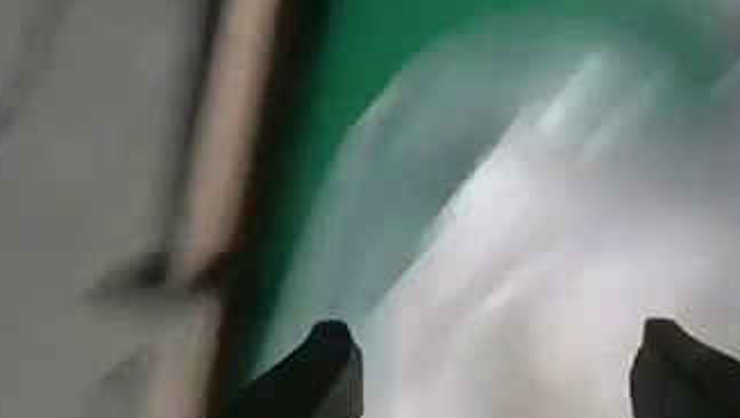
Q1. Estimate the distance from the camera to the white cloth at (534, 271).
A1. roughly 0.295 m

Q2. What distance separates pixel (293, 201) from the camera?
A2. roughly 0.338 m

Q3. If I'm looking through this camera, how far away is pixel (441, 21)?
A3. roughly 0.309 m

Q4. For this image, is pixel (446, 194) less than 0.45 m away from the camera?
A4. yes

